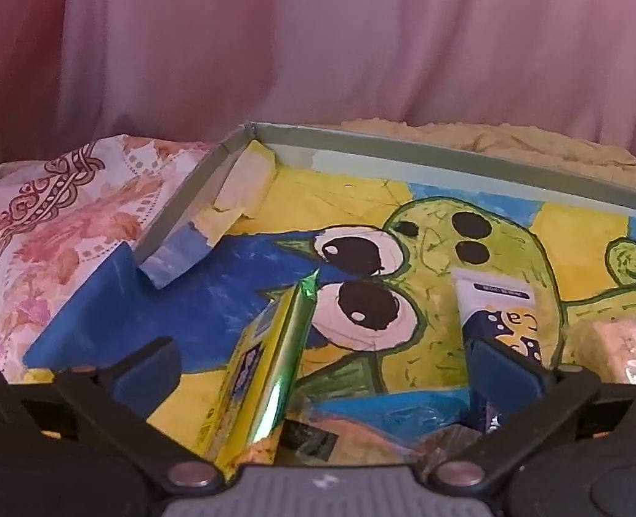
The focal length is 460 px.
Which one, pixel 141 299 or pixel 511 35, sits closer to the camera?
pixel 141 299

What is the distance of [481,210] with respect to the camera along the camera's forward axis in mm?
273

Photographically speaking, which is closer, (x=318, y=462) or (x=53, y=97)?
(x=318, y=462)

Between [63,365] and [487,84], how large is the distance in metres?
0.418

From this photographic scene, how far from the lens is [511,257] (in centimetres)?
24.8

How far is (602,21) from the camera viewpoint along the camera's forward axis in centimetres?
31.6

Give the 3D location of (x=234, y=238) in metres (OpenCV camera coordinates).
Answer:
(-0.048, -0.011, 0.258)

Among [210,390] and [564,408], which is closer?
[564,408]

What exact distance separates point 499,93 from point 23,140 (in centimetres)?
51.5

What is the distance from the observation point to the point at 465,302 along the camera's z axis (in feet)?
0.639

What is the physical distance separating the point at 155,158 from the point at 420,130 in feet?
0.796

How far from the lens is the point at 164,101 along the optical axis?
1.300 ft

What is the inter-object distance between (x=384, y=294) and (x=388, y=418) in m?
0.081

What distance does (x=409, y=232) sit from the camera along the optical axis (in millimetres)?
265

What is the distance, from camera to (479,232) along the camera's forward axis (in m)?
0.263

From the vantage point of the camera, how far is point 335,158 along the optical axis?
0.975 feet

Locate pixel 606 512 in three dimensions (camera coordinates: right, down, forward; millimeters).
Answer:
(40, 36, 47)
